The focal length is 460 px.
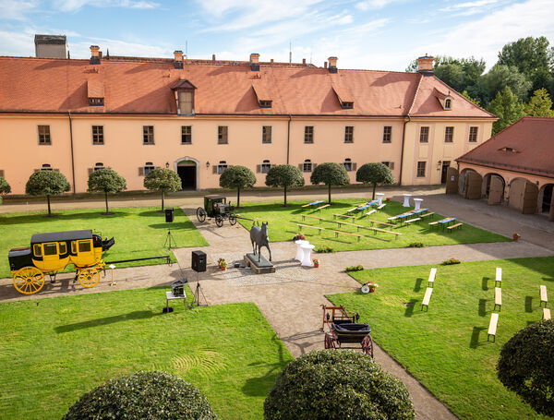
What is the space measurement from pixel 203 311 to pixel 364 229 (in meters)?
15.7

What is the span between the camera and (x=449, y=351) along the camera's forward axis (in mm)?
14836

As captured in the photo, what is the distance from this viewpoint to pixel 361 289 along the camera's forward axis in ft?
64.2

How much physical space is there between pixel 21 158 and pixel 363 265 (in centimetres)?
2882

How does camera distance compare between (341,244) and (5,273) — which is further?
(341,244)

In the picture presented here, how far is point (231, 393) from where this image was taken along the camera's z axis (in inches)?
491

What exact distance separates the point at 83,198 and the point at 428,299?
2941 cm

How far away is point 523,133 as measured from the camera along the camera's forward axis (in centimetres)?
3822

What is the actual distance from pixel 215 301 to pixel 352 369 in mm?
10304

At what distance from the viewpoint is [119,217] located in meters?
31.8

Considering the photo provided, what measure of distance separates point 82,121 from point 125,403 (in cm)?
3424

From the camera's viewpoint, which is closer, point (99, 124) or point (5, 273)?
point (5, 273)

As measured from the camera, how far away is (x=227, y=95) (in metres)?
41.9

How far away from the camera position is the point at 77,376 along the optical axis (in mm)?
13062

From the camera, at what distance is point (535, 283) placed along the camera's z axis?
20938 millimetres

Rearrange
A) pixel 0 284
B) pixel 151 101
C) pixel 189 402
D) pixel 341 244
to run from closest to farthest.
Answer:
pixel 189 402
pixel 0 284
pixel 341 244
pixel 151 101

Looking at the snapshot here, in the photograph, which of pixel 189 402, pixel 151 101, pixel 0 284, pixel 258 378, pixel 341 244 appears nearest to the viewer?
pixel 189 402

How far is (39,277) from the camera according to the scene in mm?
19000

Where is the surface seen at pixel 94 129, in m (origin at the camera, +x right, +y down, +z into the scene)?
(-15.08, -6.64, 37.75)

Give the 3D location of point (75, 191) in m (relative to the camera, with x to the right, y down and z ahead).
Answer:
(-16.74, -1.53, 37.88)

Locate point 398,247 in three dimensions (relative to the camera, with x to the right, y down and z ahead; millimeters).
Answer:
(6981, 2177, 26250)

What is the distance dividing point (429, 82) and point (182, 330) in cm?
4160

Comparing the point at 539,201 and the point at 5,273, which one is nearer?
the point at 5,273
